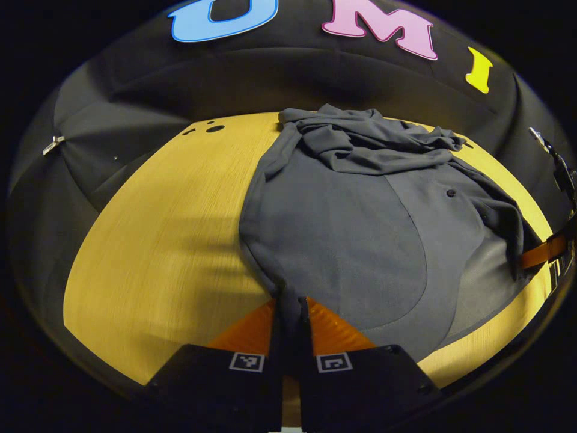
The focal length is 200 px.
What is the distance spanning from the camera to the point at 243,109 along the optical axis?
513 mm

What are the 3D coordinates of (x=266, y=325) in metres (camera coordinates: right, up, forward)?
(-0.014, -0.075, 0.101)

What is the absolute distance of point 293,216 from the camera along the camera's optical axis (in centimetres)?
21.1

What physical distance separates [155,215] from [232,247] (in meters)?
0.148

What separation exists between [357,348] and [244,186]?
0.247m

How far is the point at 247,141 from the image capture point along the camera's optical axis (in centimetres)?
37.1

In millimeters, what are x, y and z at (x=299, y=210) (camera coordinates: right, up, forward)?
(13, 8, 217)

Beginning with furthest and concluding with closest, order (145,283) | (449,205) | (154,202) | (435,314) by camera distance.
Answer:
(154,202) > (449,205) > (145,283) > (435,314)

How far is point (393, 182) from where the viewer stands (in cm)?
24.8

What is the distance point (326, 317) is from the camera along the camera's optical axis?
0.355 ft

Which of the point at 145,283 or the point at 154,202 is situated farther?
the point at 154,202

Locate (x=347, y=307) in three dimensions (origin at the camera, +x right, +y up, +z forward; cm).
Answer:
(4.8, -8.5, 13.8)

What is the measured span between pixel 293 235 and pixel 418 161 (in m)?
0.249

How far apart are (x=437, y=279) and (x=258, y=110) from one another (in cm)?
63.9

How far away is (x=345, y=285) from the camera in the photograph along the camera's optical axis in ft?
0.500

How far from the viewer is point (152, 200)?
10.21 inches

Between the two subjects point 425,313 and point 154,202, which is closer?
point 425,313

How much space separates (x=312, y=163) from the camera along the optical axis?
0.286m

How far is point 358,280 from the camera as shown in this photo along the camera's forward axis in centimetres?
15.4

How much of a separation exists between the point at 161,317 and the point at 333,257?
183mm

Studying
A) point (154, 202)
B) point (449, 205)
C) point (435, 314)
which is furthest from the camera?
point (154, 202)

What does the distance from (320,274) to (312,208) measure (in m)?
0.088

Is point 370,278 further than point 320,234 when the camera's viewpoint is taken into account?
No
